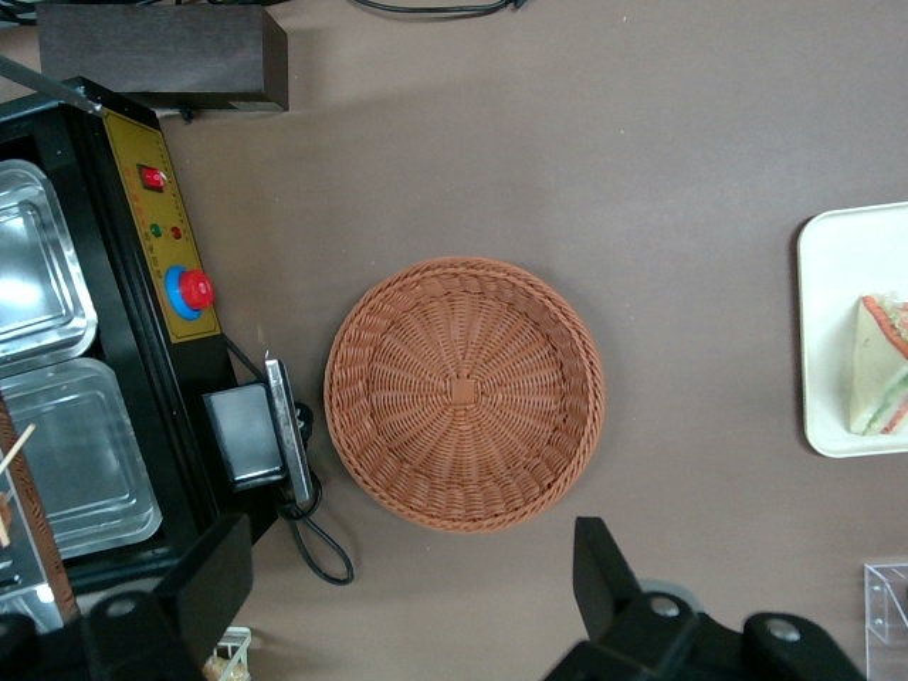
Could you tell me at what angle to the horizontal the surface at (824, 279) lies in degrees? 1°
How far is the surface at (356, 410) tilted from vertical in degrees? 33°
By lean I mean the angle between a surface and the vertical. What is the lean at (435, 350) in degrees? 88°
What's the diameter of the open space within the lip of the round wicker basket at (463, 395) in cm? 27.1 centimetres
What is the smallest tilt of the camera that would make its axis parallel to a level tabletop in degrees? 81°
